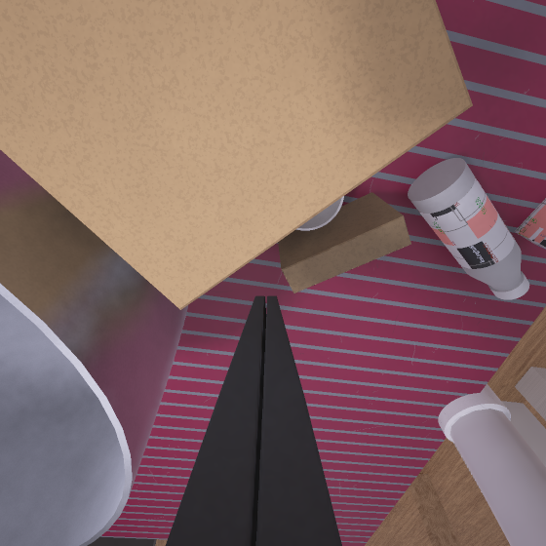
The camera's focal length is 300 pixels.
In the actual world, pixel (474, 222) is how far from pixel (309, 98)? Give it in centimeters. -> Approximately 23.8 centimetres.
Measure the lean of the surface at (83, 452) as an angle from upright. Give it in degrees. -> Approximately 1°.
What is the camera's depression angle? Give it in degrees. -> Approximately 61°.
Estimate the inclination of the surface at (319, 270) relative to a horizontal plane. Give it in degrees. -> Approximately 0°.
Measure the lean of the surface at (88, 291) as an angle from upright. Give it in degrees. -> Approximately 0°.
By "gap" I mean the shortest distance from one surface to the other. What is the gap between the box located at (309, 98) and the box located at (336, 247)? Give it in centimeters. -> Approximately 6.9 centimetres.
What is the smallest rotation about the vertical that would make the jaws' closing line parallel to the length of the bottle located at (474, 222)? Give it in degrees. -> Approximately 47°.
